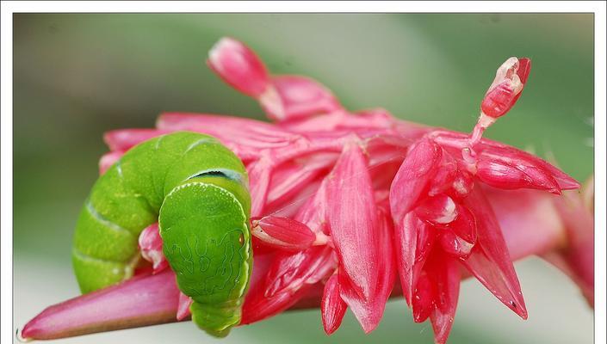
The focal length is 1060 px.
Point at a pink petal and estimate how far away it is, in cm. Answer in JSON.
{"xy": [354, 220], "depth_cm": 11.3}
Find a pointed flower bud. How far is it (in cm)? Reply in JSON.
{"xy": [283, 233], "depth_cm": 11.1}
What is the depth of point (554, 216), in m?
0.131
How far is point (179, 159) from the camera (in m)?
0.115
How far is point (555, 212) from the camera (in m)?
0.131
